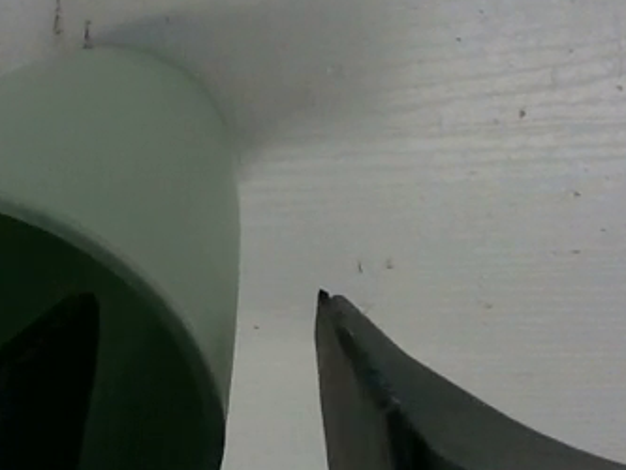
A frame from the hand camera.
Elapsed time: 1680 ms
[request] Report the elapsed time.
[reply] 1680 ms
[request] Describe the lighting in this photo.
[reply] Dim, with soft shadows
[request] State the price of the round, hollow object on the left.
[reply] Can't tell from a photo
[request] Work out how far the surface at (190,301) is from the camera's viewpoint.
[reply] 10.7cm
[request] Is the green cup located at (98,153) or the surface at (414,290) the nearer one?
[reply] The green cup located at (98,153)
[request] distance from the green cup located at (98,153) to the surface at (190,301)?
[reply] 2.9cm
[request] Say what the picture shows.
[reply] A pale green, cup-like object with a dark inside sits on a whitish, speckled surface, with dark gripper fingers reaching in from the bottom edge.
